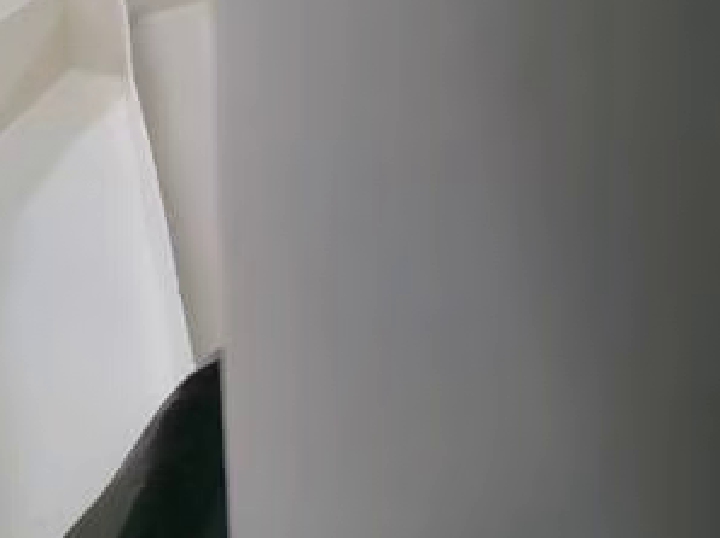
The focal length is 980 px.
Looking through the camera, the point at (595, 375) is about 2.4 inches away.
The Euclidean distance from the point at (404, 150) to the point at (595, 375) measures 0.9 inches.
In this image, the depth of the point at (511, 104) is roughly 2.5 inches.
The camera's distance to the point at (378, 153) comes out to 3.0 inches.
